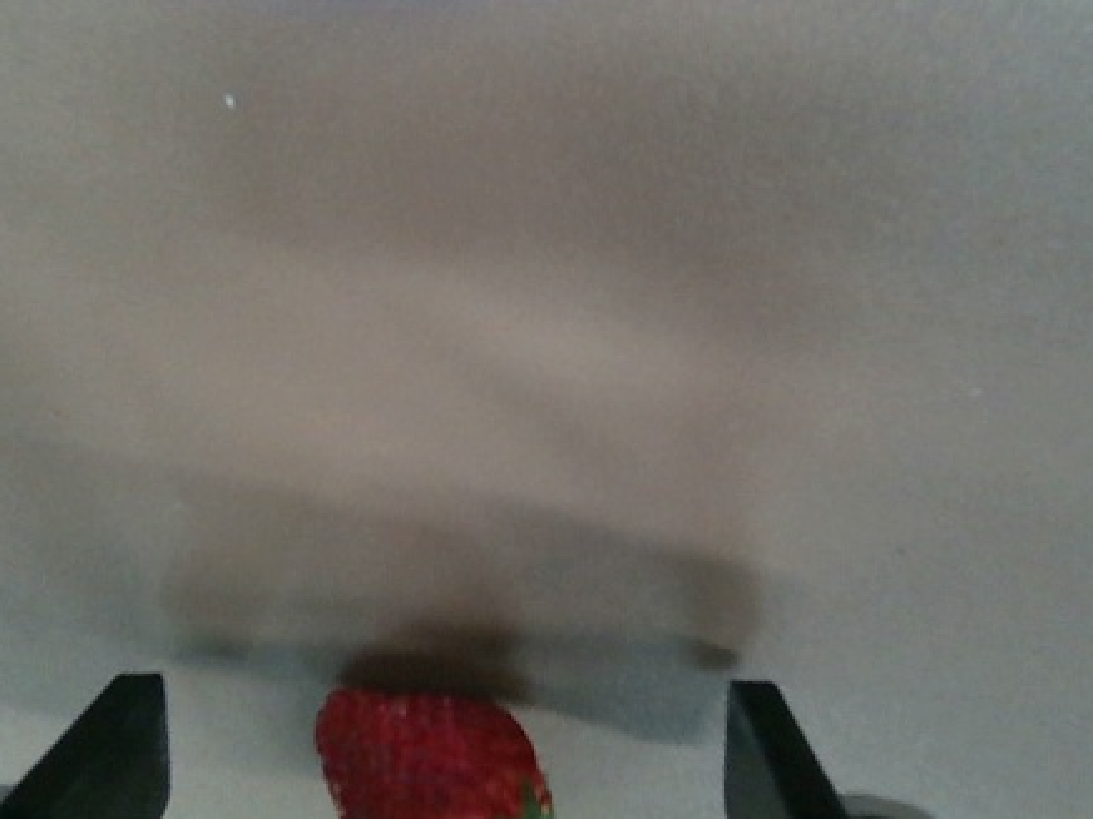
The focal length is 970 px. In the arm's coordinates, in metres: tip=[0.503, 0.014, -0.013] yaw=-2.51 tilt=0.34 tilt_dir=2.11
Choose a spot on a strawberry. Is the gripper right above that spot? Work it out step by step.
Strawberry: pixel (439, 787)
Where the gripper would land: (456, 699)
Error right in the picture: about 0.001 m
Error up in the picture: about 0.014 m, ignoring height (the point only appears below the landing spot because of the viewpoint)
Picture right, in the arm's axes = (cos(yaw), sin(yaw)) = (cos(-2.51), sin(-2.51)) = (-0.807, -0.590)
Picture up, in the arm's axes = (-sin(yaw), cos(yaw)) = (0.590, -0.807)
Move = error right * picture right + error up * picture up = 0.001 * (-0.807, -0.590) + 0.014 * (0.590, -0.807) = (0.007, -0.012) m
New position = tip + move = (0.503, 0.014) + (0.007, -0.012) = (0.510, 0.002) m
Length of the move = sqrt(0.007^2 + (-0.012)^2) = 0.014 m
Lined up (within 0.02 m)? 0.014 < 0.02, so yes
